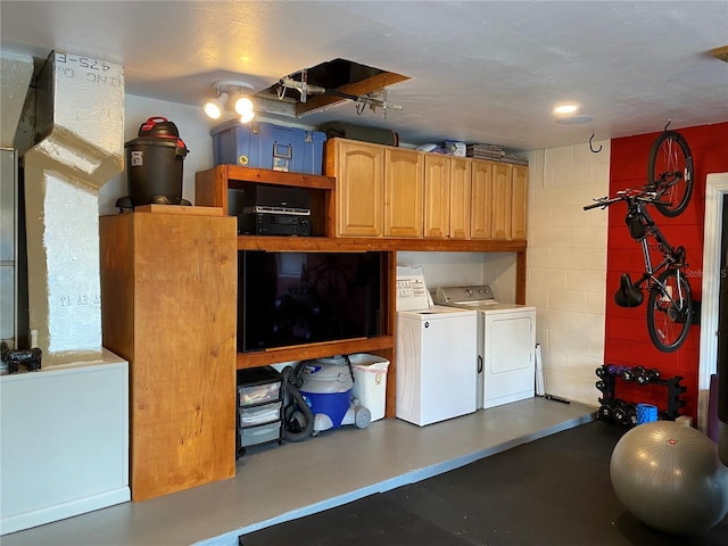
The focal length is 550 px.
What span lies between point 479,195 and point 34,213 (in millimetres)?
3641

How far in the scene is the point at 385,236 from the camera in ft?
14.6

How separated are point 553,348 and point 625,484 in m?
2.51

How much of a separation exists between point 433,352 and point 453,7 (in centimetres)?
285

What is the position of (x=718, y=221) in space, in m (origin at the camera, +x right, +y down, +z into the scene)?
(2.78, -0.41, 4.29)

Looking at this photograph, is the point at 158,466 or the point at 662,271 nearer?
the point at 158,466

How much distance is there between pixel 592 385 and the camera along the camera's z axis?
5.09 meters

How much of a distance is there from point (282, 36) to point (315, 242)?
5.64ft

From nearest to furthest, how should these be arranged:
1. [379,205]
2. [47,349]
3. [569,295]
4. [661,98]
1. [47,349]
2. [661,98]
3. [379,205]
4. [569,295]

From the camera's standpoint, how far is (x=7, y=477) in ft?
8.88

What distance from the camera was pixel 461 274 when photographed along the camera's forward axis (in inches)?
229

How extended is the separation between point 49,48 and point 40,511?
2.37 meters

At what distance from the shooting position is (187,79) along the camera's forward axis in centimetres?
330

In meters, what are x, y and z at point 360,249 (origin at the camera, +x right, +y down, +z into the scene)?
(-0.03, -0.18, 4.32)

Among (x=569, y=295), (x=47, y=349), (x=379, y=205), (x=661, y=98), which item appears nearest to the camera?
(x=47, y=349)

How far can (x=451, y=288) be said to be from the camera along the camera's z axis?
5.39 meters

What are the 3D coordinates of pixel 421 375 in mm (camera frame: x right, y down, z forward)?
(465, 833, 4426)

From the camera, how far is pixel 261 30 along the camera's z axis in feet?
8.27

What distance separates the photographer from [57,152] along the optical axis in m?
2.88

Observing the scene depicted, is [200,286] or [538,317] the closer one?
[200,286]

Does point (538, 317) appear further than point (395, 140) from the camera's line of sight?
Yes

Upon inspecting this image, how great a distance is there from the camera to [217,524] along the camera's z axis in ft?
9.27

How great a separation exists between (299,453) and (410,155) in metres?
2.52
